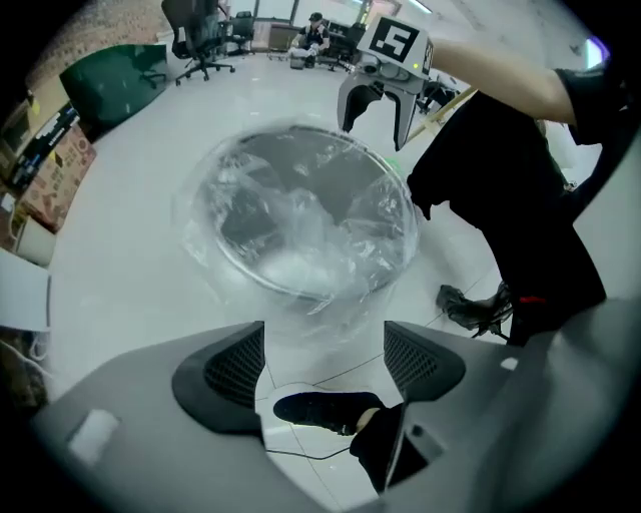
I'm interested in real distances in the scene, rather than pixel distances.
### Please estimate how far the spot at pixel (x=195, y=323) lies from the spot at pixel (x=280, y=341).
approximately 23.5 centimetres

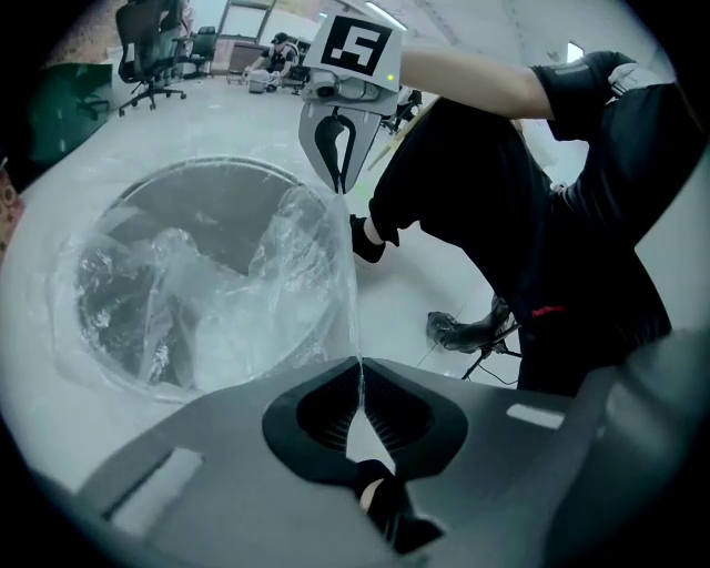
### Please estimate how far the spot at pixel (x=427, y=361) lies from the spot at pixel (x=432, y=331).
approximately 10.5 centimetres

